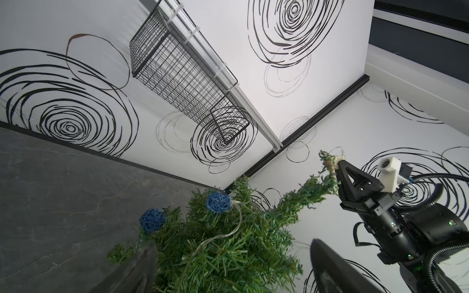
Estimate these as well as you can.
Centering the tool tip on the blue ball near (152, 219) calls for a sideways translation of 10.7 centimetres left.
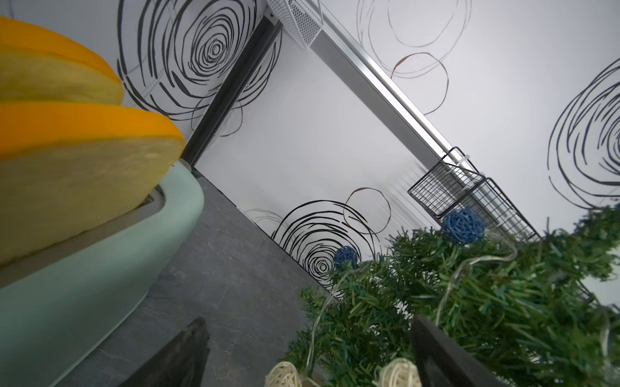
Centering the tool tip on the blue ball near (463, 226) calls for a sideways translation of 13.5 centimetres right.
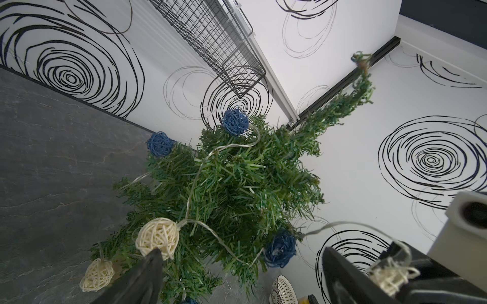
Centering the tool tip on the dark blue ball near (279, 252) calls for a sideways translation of 4.0 centimetres right.
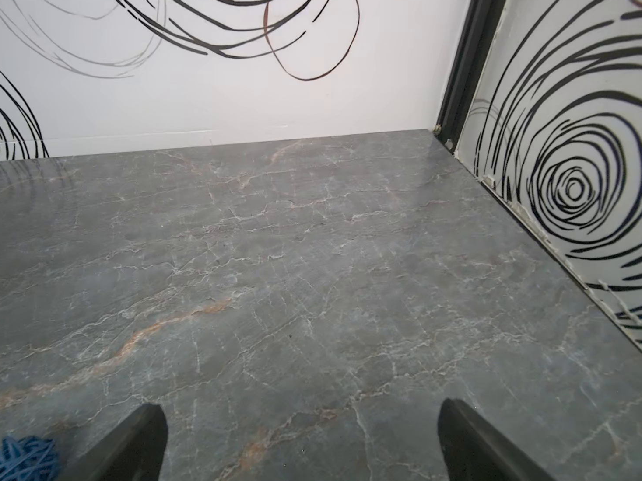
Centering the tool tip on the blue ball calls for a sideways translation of 13.4 centimetres left.
